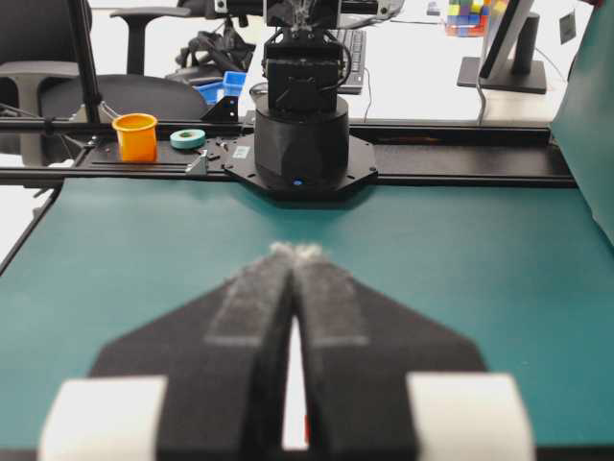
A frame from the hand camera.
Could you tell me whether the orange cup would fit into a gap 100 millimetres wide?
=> Yes.
